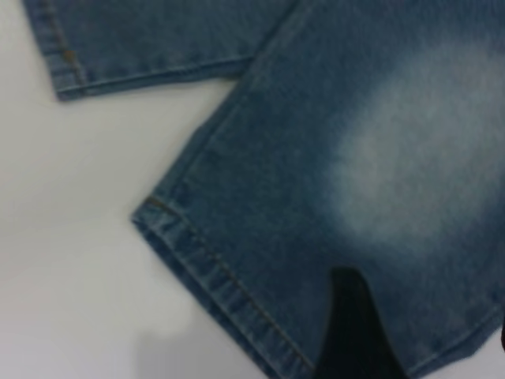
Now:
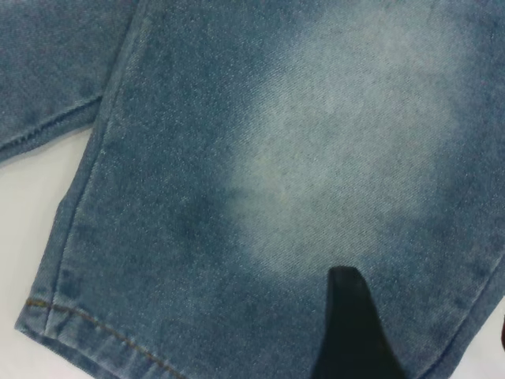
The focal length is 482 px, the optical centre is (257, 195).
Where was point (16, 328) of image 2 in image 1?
[130, 218]
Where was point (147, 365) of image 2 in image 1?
[224, 280]
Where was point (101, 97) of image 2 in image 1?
[252, 58]
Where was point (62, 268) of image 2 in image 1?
[184, 180]
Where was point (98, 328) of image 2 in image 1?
[194, 238]
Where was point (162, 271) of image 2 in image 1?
[262, 205]
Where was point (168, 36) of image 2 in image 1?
[320, 25]
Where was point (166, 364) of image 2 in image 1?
[239, 283]
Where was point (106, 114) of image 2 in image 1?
[256, 70]
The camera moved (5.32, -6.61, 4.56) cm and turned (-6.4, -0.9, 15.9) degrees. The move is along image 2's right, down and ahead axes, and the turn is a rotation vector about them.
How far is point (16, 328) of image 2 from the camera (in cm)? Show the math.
Same point in image 1: (130, 218)
Lens distortion: small
Corrected for the turn = (130, 218) rotated by (6.4, 0.9, -15.9) degrees = (142, 197)
Disparity in y = 197 - 328 = -131 px
Pixels from centre = 197 - 195 = 2 px
Depth = (focal length · move down - pixels from centre · move ahead) / disparity = (482 · (-6.61) - 2 · 4.56) / (-131) = (-3186.02 - 9.12) / (-131) = -3195.14 / (-131) = 24.4 cm
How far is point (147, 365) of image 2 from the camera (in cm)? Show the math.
Same point in image 1: (224, 280)
Lens distortion: small
Corrected for the turn = (224, 280) rotated by (6.4, 0.9, -15.9) degrees = (249, 231)
Disparity in y = 231 - 365 = -134 px
Pixels from centre = 231 - 195 = 36 px
Depth = (focal length · move down - pixels from centre · move ahead) / disparity = (482 · (-6.61) - 36 · 4.56) / (-134) = (-3186.02 - 164.16) / (-134) = -3350.18 / (-134) = 25.0 cm
